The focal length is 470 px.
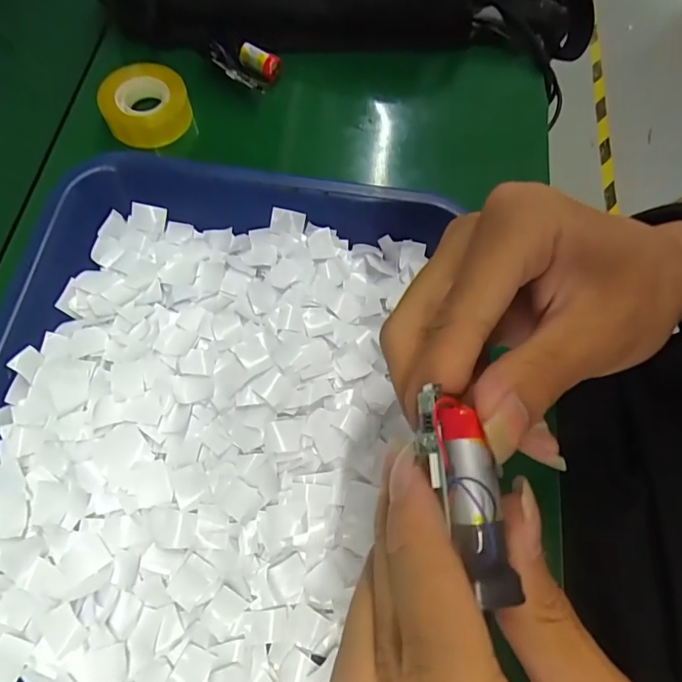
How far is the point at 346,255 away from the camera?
0.28m

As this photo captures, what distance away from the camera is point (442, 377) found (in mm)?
129

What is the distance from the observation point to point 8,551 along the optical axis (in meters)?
0.21

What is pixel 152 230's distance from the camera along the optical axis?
0.29 meters

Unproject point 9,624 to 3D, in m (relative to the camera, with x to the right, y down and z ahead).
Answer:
(-0.147, 0.125, 0.207)

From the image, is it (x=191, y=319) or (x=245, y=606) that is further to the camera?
(x=191, y=319)

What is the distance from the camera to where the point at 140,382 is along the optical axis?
0.761 ft

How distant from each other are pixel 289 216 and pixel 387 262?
2.61 inches

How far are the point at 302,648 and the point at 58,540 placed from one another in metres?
0.12

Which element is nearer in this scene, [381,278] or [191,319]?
[191,319]

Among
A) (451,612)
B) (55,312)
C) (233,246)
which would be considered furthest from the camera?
(233,246)

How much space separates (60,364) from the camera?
9.35 inches

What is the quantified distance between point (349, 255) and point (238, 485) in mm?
145

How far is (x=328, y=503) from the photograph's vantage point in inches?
8.87

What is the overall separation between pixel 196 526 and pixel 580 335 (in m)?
0.18

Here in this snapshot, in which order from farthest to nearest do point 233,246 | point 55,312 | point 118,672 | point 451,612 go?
point 233,246 → point 55,312 → point 118,672 → point 451,612

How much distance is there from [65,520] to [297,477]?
10.8 cm

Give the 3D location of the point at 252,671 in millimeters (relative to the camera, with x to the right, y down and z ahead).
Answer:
(-40, 148, 210)

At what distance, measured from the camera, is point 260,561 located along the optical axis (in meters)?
0.22

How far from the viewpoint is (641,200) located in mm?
1380

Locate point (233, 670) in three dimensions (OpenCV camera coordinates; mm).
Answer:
(-48, 147, 208)

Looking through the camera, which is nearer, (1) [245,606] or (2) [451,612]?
(2) [451,612]

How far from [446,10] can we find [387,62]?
56mm
